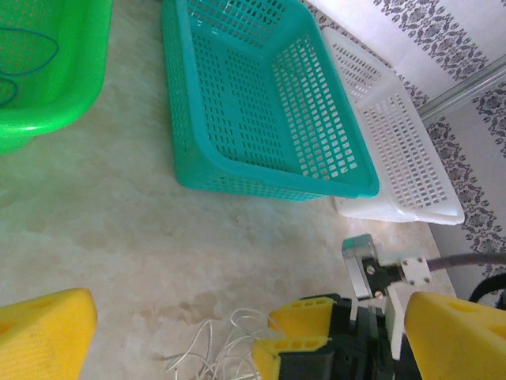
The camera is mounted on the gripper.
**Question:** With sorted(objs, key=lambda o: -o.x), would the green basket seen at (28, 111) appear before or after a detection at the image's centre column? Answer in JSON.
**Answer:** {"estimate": "after"}

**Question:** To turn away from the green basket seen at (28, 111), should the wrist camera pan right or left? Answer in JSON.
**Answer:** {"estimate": "right"}

